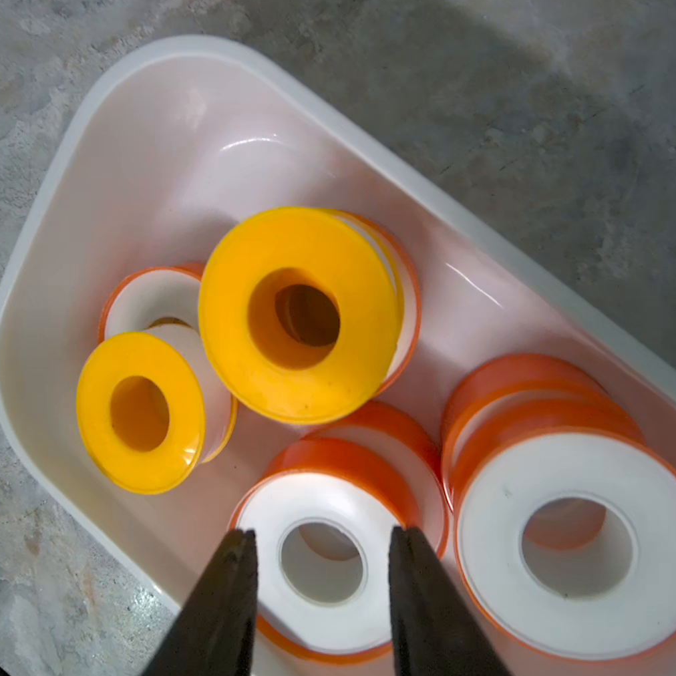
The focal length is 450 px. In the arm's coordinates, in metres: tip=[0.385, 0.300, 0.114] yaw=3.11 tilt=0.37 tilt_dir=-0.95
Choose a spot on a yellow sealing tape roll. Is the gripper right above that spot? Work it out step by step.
Yellow sealing tape roll: at (302, 372)
Spot straight below the gripper: (370, 375)
Offset right in the image ≈ -0.013 m
Offset up in the image ≈ 0.023 m
Image right, in the arm's axes = (cos(yaw), sin(yaw)) = (cos(3.11), sin(3.11)) = (-1.000, 0.032)
Image up, in the arm's axes = (-sin(yaw), cos(yaw)) = (-0.032, -1.000)
Move = offset right × image right + offset up × image up = -0.013 × (-1.000, 0.032) + 0.023 × (-0.032, -1.000) = (0.012, -0.023) m
Goal = tip + move = (0.385, 0.300) + (0.012, -0.023) = (0.397, 0.277) m
Length of the move = √(0.012² + (-0.023)²) = 0.026 m
Lined up (within 0.02 m)? 0.026 ≥ 0.02, so no
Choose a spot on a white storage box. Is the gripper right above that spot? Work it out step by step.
White storage box: at (200, 141)
Spot straight below the gripper: (370, 375)
Offset right in the image ≈ -0.073 m
Offset up in the image ≈ 0.094 m
Image right, in the arm's axes = (cos(yaw), sin(yaw)) = (cos(3.11), sin(3.11)) = (-1.000, 0.032)
Image up, in the arm's axes = (-sin(yaw), cos(yaw)) = (-0.032, -1.000)
Move = offset right × image right + offset up × image up = -0.073 × (-1.000, 0.032) + 0.094 × (-0.032, -1.000) = (0.070, -0.096) m
Goal = tip + move = (0.385, 0.300) + (0.070, -0.096) = (0.455, 0.204) m
Length of the move = √(0.070² + (-0.096)²) = 0.119 m
Lined up (within 0.02 m)? 0.119 ≥ 0.02, so no
